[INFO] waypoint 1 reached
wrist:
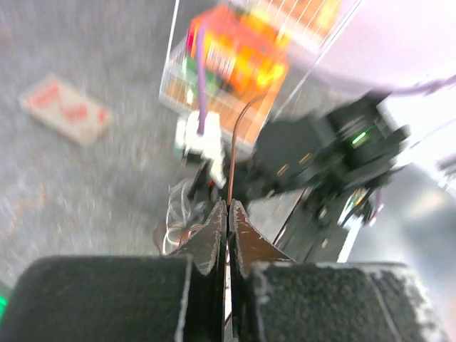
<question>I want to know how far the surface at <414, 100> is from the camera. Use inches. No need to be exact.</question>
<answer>11 in</answer>
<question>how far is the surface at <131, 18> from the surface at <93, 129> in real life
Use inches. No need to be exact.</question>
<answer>12 in</answer>
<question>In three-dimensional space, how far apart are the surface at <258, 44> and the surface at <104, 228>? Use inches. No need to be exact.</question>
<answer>15 in</answer>
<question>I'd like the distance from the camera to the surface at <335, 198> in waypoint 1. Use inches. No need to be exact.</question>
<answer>21 in</answer>
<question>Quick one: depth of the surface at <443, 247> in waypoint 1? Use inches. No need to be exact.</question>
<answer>24 in</answer>
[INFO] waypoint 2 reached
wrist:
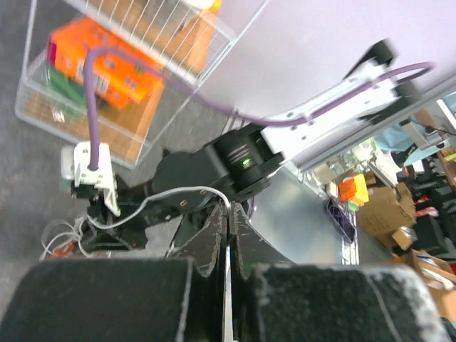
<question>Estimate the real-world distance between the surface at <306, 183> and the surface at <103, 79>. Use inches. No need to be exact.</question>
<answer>26 in</answer>
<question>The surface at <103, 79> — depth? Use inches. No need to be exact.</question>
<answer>17 in</answer>
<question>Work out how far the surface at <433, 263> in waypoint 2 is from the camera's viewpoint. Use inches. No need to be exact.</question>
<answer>87 in</answer>
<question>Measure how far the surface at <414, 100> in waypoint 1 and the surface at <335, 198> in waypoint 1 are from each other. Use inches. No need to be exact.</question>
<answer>12 in</answer>
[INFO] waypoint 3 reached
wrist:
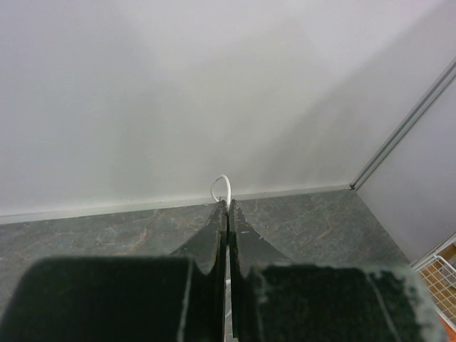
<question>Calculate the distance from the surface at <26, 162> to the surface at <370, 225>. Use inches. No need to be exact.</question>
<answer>38 in</answer>
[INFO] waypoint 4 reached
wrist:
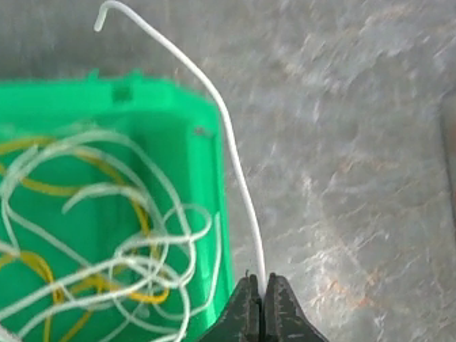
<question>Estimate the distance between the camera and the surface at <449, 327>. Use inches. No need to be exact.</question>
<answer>14 in</answer>
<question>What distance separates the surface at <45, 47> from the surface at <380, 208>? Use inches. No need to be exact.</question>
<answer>8 in</answer>
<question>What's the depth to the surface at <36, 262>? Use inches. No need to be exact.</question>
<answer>9 in</answer>
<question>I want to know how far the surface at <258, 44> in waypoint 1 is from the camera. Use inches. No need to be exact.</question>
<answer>19 in</answer>
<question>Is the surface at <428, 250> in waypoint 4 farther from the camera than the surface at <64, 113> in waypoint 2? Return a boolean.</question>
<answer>false</answer>
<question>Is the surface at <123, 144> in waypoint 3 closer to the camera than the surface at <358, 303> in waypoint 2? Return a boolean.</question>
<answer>false</answer>
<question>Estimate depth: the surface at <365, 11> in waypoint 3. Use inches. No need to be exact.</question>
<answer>22 in</answer>
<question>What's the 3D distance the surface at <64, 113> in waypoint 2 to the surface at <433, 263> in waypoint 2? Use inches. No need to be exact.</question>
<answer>107 in</answer>
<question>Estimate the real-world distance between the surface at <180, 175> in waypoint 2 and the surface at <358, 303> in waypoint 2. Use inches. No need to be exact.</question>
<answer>10 in</answer>
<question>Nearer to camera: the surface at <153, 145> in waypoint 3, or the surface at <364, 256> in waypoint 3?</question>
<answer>the surface at <153, 145> in waypoint 3</answer>
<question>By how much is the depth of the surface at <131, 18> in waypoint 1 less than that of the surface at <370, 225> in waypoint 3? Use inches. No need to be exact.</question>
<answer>14 in</answer>
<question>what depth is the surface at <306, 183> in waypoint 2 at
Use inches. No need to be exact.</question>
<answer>35 in</answer>
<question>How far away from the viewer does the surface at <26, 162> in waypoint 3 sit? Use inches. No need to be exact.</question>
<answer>21 in</answer>
